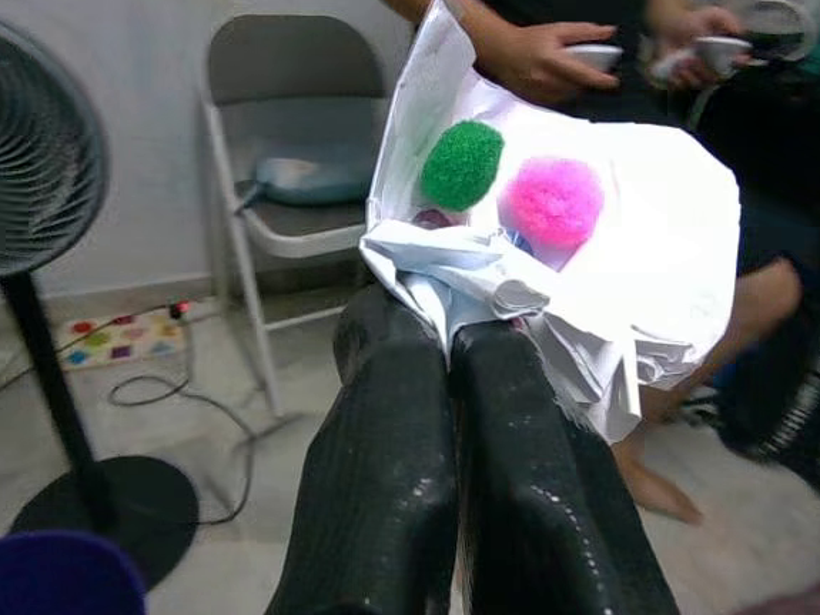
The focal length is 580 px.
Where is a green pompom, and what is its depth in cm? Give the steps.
Location: (461, 166)
Opposite edges: (441, 208), (483, 123)
Size in pixels = √((483 - 441)² + (208 - 123)²) = 95 px
Actual size ≈ 1.8 cm
Distance from the camera = focal length × actual size / size in pixels = 580 × 1.8 / 95 = 11.0 cm
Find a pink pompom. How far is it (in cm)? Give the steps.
Location: (554, 201)
Opposite edges: (518, 171), (590, 236)
Size in pixels = √((590 - 518)² + (236 - 171)²) = 97 px
Actual size ≈ 1.9 cm
Distance from the camera = focal length × actual size / size in pixels = 580 × 1.9 / 97 = 11.4 cm
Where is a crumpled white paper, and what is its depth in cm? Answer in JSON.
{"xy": [608, 240], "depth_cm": 11.6}
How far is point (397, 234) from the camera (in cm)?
8.9
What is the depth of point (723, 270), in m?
0.116
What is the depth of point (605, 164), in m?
0.127
